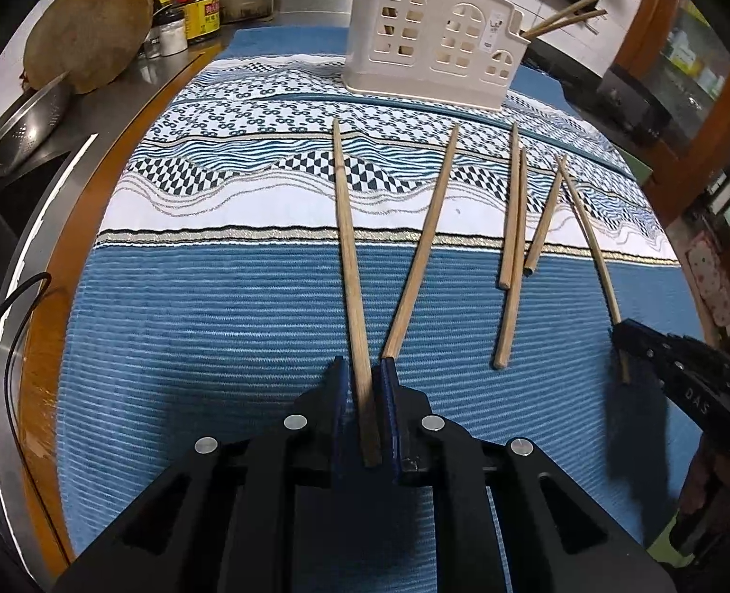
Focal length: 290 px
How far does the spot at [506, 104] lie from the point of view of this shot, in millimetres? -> 297 mm, roughly.
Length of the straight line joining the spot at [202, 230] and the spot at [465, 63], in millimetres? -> Just about 287 mm.
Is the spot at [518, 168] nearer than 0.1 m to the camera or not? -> no
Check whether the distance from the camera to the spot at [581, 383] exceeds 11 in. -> no
